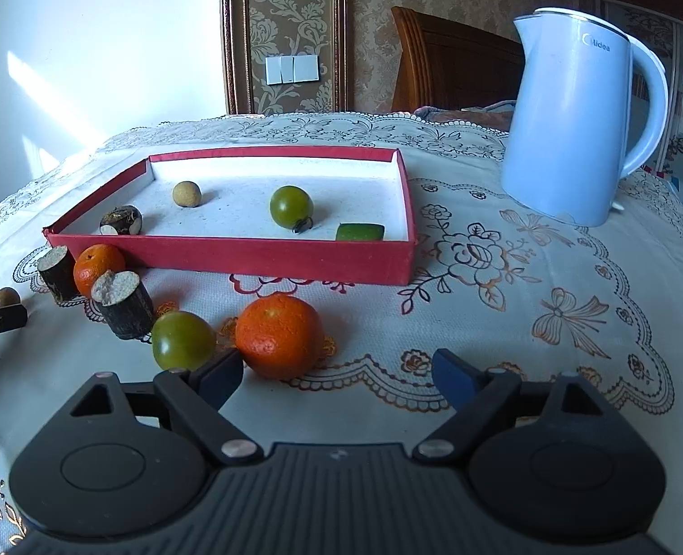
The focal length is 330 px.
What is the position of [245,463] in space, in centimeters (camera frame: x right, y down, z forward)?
(-1.8, 3.5, 5.4)

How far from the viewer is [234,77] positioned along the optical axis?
805mm

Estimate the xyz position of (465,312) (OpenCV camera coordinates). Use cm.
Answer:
(7.7, 2.2, 19.7)

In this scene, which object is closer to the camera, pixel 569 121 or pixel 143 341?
pixel 143 341

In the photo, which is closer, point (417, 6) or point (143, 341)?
point (143, 341)

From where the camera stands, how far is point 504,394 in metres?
0.07

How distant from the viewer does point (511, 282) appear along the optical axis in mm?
219

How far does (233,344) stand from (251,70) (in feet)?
3.06

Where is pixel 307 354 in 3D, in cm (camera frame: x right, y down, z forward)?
(-1.6, 3.5, 15.0)

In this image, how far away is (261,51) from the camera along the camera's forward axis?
80.4 centimetres

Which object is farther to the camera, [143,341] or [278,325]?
[143,341]

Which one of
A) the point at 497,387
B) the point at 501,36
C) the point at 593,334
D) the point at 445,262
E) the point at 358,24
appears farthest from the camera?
the point at 501,36

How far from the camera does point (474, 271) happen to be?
0.23 m

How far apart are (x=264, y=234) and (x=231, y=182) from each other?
0.13 meters

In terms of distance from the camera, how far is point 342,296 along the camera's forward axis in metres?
0.21

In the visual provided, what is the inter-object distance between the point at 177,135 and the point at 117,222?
1.477 ft

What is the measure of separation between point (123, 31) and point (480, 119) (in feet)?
3.97

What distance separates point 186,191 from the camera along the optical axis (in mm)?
294

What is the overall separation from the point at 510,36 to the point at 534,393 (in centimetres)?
198.9

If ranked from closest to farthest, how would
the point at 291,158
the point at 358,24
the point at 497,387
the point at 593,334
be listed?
the point at 497,387, the point at 593,334, the point at 291,158, the point at 358,24

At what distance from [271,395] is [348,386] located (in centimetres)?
3.7

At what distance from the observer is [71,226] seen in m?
0.25

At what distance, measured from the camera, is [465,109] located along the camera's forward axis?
118.9 centimetres
